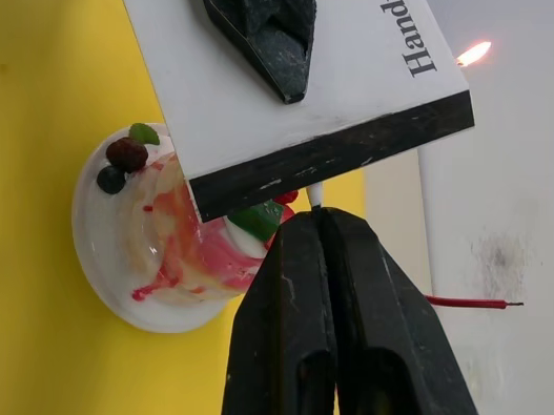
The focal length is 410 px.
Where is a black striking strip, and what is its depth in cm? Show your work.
Location: (231, 189)
Endpoints: (328, 134), (341, 173)
Apparent size = √((341 − 328)² + (173 − 134)²) = 41 px
Physical size ≈ 1.1 cm
Depth = focal length × physical size ÷ apparent size = 410 × 1.1 ÷ 41 = 11.0 cm
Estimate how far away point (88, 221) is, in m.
0.215
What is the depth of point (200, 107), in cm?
10.2
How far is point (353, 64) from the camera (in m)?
0.114
